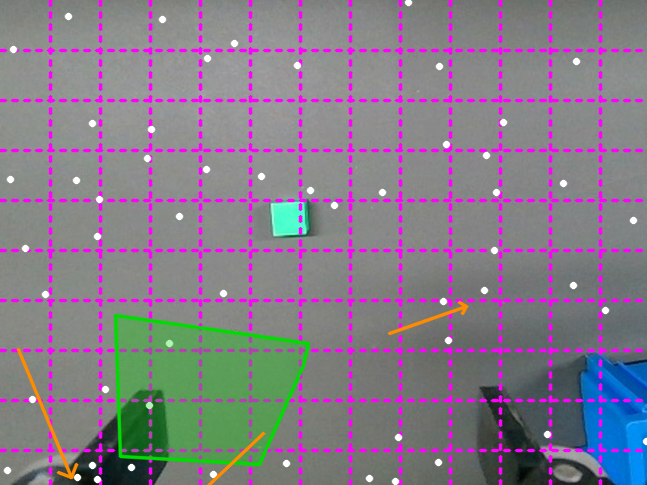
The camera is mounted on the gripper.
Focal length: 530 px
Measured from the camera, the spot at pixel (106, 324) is 636 mm away.
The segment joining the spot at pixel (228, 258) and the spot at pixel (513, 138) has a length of 347 mm.
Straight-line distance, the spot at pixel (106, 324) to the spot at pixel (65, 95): 262 mm.
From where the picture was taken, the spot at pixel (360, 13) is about 563 mm away.
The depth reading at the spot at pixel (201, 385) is 641 mm.
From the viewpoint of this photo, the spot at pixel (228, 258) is 615 mm away.
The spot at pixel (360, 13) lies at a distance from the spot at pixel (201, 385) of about 460 mm.
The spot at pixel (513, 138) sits 575 mm from the camera.
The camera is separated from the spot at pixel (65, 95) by 596 mm.
